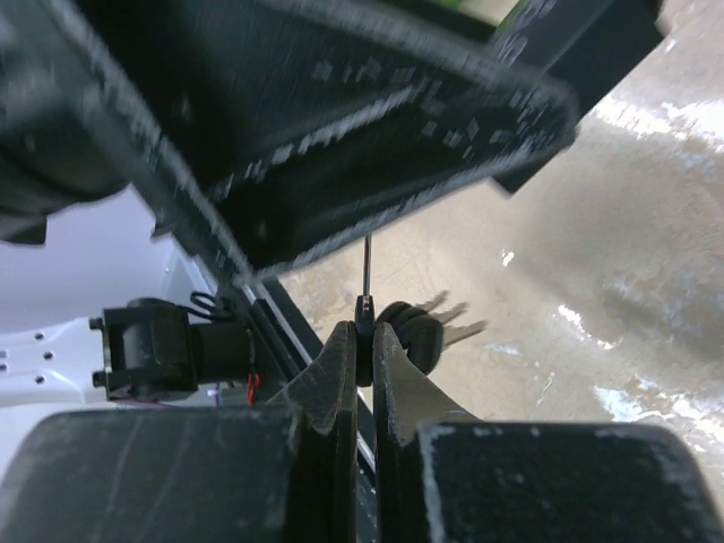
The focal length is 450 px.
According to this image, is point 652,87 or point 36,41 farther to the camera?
point 652,87

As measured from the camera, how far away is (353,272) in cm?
37.0

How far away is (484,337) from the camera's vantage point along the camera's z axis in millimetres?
277

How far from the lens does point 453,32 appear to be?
0.461 feet

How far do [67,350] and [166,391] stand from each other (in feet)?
0.275

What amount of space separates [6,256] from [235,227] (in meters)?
0.647

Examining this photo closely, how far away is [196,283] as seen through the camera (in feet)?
1.995

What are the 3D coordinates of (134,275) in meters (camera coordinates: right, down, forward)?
(-0.366, -0.005, 0.683)

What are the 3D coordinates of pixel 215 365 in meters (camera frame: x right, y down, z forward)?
(-0.152, 0.085, 0.433)

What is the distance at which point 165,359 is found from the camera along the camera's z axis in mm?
383

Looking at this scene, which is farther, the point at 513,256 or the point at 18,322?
the point at 18,322

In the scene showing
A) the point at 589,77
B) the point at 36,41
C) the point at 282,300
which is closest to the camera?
the point at 36,41

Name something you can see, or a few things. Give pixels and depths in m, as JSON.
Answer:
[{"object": "thin silver key", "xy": [364, 307], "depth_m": 0.137}]

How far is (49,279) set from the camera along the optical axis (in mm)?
618

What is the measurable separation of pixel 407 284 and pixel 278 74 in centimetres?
24.6

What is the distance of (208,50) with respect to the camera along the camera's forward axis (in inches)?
3.32

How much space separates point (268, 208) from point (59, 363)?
33.5 cm

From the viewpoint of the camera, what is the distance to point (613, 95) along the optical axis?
0.224 m
